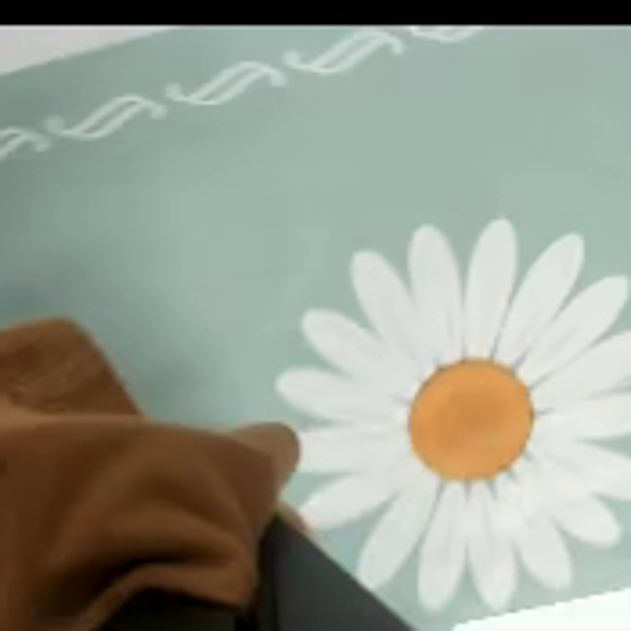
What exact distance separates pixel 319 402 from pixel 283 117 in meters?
0.091

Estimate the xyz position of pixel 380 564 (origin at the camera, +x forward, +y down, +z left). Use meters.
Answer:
(0.277, 0.084, -0.022)

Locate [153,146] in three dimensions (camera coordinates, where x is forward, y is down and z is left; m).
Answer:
(0.257, -0.053, 0.050)

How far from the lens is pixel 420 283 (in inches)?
10.56

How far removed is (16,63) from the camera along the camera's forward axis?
0.830 feet

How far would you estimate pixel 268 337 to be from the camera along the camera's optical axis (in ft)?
0.873

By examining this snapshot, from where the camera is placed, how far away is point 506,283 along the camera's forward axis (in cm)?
27.1

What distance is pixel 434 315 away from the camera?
0.885ft

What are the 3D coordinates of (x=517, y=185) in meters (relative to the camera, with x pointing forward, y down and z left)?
(0.268, -0.040, -0.063)

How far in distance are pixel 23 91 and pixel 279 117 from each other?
78 mm

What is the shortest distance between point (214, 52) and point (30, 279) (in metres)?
0.091

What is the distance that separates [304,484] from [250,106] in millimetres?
123

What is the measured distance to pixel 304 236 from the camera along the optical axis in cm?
26.4

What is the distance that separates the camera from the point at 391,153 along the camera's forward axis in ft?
0.866

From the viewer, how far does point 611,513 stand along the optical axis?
28.4 centimetres

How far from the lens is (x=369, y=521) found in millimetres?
275

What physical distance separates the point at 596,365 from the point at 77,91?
18.6cm
